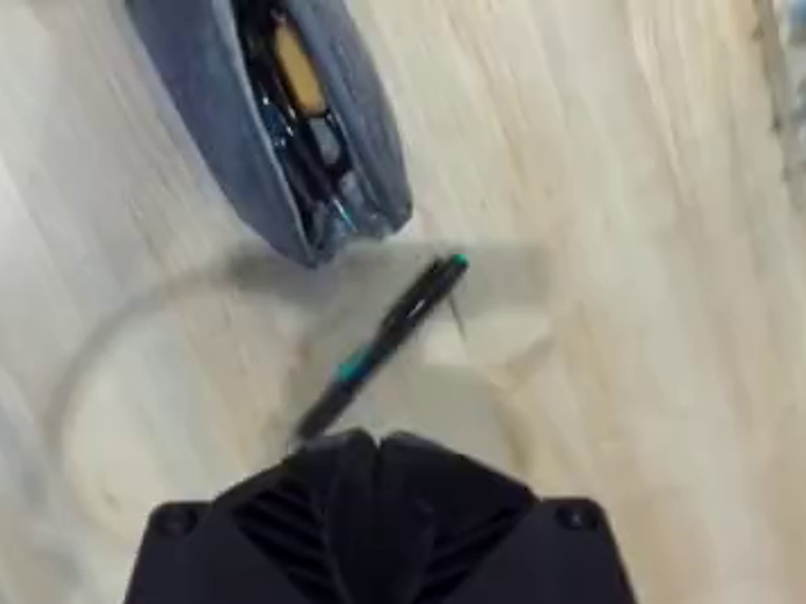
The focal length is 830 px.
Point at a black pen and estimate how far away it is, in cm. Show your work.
Position in the image: (384, 353)
Edges: (296, 436), (461, 254)
Size in the image = sqrt((461 - 296)^2 + (436 - 254)^2) = 246 px
Physical size ≈ 13.0 cm
Distance = focal length * physical size / size in the image = 830 * 13.0 / 246 = 43.9 cm
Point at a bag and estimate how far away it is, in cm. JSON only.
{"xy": [282, 103], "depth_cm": 39.2}
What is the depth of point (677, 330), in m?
0.465
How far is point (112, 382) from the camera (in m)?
0.435
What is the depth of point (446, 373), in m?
0.454
